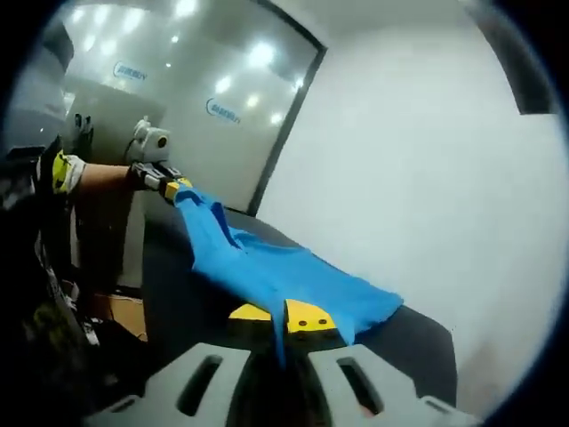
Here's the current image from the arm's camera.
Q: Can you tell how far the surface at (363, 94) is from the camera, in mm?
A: ~829 millimeters.
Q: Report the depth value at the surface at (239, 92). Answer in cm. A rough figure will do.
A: ~96 centimeters.
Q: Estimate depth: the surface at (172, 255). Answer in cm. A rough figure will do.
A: ~31 centimeters.
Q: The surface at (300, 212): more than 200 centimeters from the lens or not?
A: No.
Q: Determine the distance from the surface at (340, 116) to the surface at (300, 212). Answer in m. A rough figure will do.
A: ~0.59 meters.
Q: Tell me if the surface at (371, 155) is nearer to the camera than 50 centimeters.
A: No.
